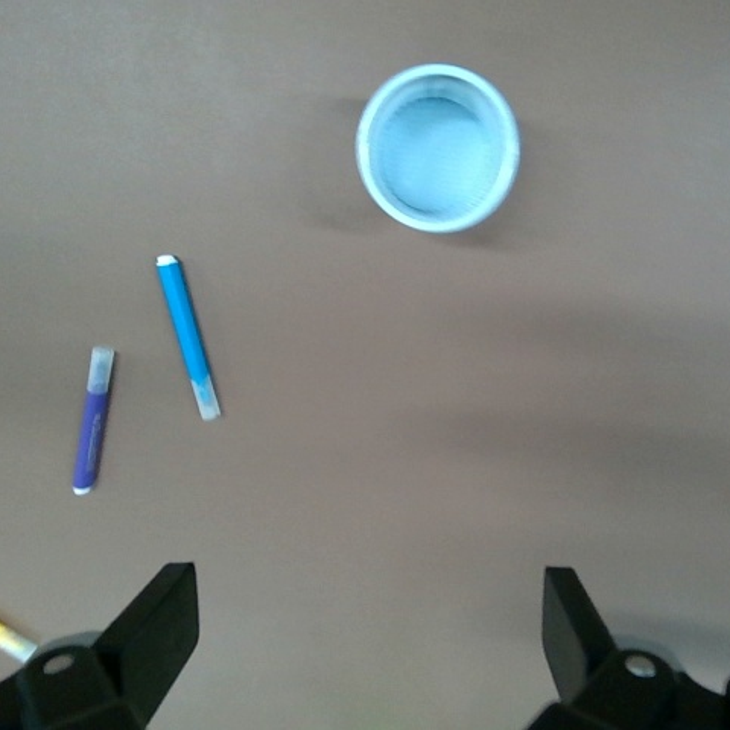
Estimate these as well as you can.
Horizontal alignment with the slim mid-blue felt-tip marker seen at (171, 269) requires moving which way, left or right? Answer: left
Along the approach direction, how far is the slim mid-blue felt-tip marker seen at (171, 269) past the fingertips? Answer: approximately 11.3 inches
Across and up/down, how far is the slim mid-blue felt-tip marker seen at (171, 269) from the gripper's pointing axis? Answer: 6.6 inches left, 3.9 inches up
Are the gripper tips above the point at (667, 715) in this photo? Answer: yes
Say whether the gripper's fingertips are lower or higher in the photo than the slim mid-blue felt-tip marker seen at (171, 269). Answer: lower
